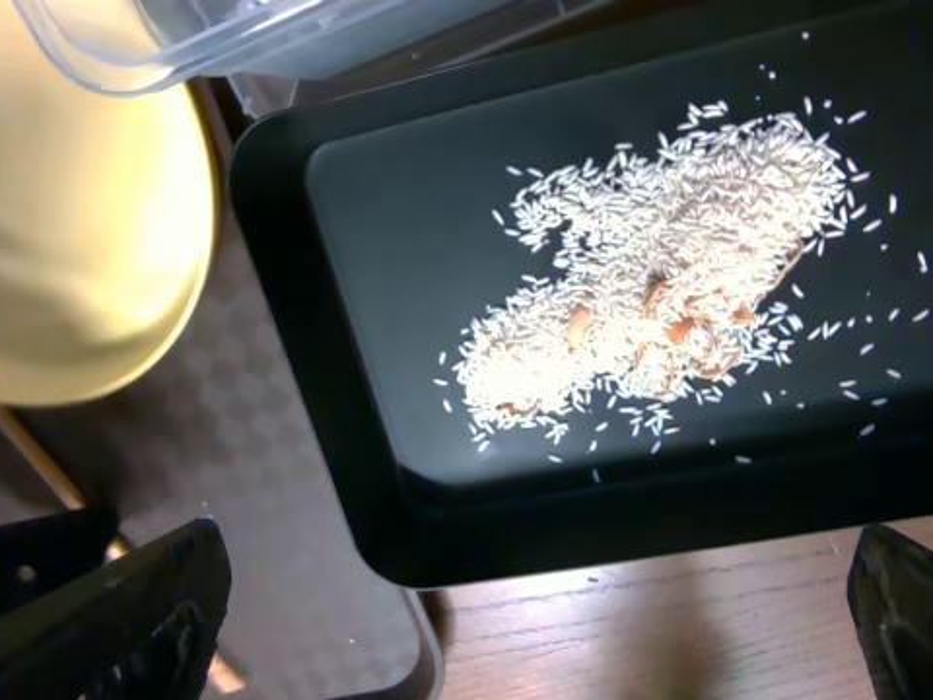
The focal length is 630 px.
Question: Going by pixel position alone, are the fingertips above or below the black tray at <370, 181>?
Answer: Below

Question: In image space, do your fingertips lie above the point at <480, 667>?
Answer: Yes

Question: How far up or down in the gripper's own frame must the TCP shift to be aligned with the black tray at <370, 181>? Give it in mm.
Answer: Up: 28 millimeters

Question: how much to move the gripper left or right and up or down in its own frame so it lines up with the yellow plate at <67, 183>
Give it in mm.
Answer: Left: 188 millimeters / up: 27 millimeters

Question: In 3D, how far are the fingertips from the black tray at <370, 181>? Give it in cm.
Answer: 18.8 centimeters

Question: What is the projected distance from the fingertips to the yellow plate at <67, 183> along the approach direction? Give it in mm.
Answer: 183 millimeters

